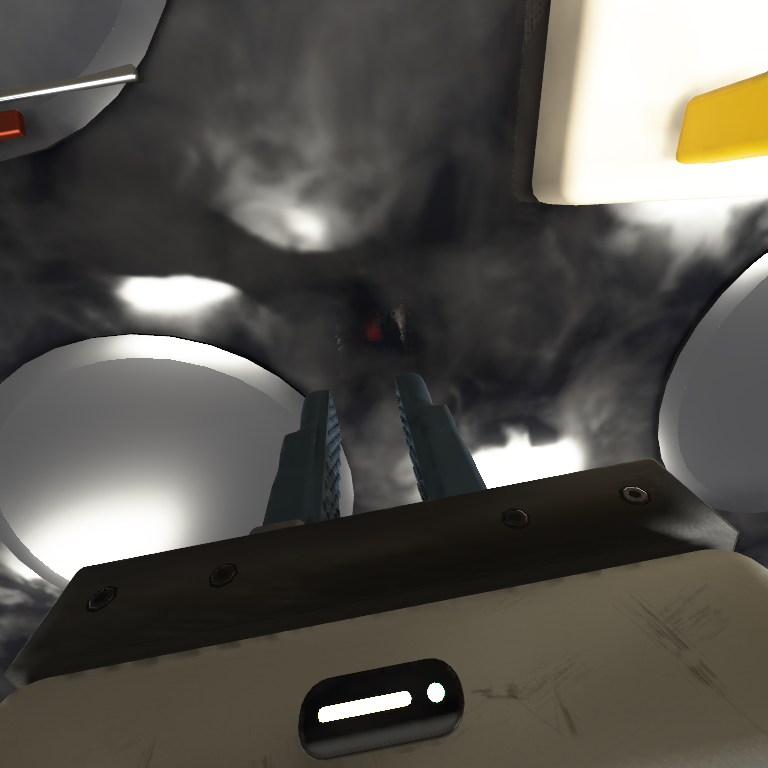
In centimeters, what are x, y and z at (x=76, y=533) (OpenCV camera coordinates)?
(-16.0, 7.8, 20.9)

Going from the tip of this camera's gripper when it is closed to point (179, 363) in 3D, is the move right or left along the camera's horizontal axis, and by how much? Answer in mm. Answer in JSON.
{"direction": "left", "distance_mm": 82}

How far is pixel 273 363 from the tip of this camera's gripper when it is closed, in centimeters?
5.1

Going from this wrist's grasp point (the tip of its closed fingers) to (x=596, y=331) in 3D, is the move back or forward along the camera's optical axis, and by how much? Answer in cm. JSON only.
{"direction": "forward", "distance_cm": 3.0}

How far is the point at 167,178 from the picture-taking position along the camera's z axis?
0.492 ft

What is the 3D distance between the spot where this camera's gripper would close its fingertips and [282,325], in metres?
0.05

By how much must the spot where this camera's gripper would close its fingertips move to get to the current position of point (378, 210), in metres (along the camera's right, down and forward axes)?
(0.005, -0.077, -0.002)

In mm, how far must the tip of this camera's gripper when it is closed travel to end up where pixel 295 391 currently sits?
42

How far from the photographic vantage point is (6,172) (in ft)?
0.47

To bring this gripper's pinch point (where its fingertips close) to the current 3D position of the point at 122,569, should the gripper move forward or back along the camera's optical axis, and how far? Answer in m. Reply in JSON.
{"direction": "back", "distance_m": 0.090}

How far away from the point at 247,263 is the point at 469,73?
4.28 inches

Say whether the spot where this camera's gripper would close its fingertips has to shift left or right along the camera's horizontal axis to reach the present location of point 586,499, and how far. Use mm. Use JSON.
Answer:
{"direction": "right", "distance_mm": 42}

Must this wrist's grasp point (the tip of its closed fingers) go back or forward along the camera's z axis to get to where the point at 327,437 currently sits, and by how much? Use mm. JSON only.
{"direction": "back", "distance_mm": 34}

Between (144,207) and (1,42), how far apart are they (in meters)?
0.06

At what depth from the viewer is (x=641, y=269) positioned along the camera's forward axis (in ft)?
0.60

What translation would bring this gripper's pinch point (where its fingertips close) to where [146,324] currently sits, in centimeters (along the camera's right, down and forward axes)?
(-9.4, -3.3, 0.8)

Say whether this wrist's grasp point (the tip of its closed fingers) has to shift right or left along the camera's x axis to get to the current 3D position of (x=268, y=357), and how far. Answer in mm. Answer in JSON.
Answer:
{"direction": "left", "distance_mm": 45}

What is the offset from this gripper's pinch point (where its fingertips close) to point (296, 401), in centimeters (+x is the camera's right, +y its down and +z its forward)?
(-3.4, 0.0, 2.6)

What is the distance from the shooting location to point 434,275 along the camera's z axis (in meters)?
0.17

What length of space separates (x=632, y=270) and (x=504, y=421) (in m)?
0.09
